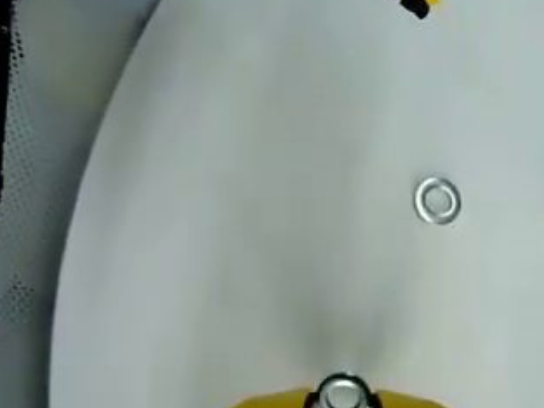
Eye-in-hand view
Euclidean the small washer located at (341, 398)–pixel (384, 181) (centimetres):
8
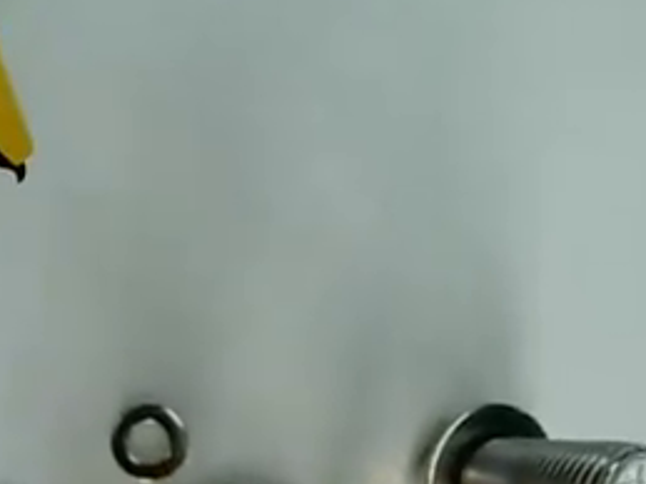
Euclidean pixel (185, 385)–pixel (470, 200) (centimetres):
9
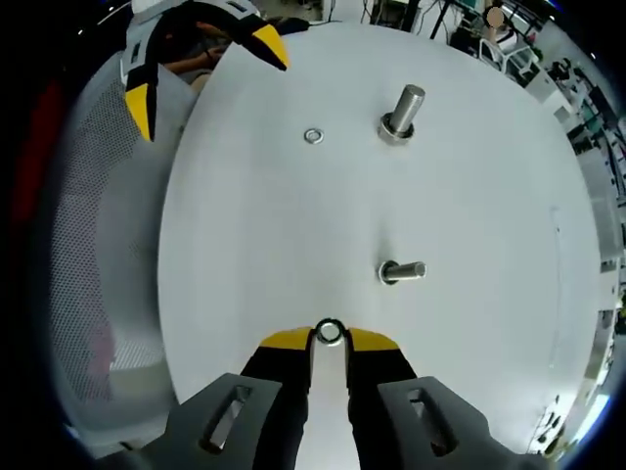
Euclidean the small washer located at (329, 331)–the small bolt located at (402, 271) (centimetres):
6
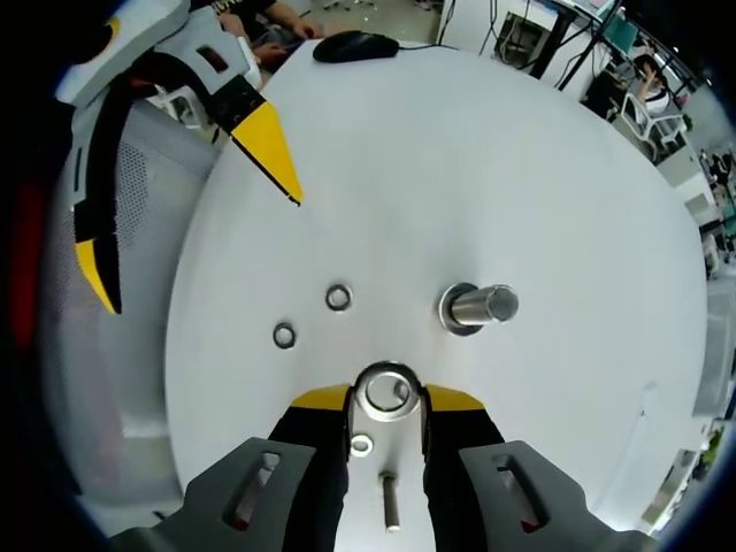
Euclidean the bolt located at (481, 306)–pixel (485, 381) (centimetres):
8
